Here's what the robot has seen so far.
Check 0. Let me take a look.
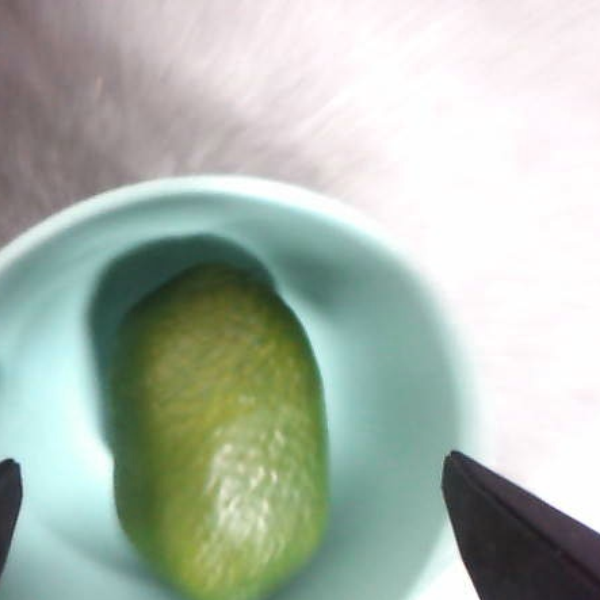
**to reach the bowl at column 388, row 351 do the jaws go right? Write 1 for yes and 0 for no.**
1

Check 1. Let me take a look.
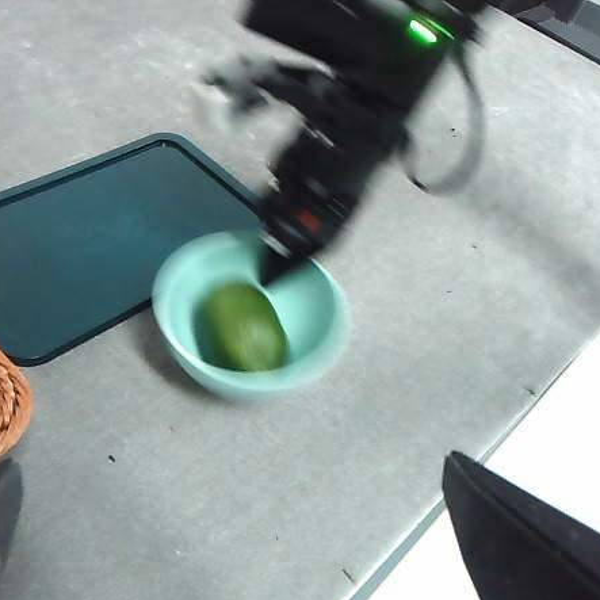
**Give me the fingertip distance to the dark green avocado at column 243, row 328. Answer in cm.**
~28.3 cm

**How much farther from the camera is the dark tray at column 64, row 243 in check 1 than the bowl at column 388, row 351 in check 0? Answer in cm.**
31.2 cm

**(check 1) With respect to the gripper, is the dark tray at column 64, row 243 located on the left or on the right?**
left

